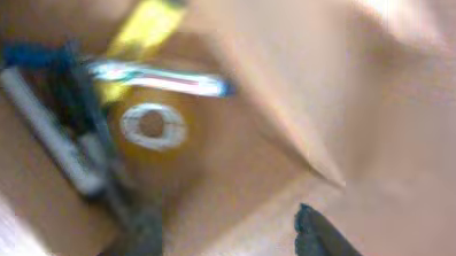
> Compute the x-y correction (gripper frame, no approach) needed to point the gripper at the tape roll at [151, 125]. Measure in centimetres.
Left: 6.6 centimetres and down: 7.8 centimetres.
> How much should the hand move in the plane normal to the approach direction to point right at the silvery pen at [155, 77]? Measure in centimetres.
Left: 6.2 centimetres and down: 4.2 centimetres.
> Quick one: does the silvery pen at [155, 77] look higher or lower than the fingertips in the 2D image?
Higher.
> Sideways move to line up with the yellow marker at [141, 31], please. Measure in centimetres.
Left: 7.0 centimetres.
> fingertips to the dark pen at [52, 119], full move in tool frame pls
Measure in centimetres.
Left: 12.6 centimetres, down: 5.4 centimetres and forward: 15.3 centimetres.
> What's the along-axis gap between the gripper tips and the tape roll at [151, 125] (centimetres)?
18.7 centimetres.
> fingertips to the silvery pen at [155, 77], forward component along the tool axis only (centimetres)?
19.9 centimetres.
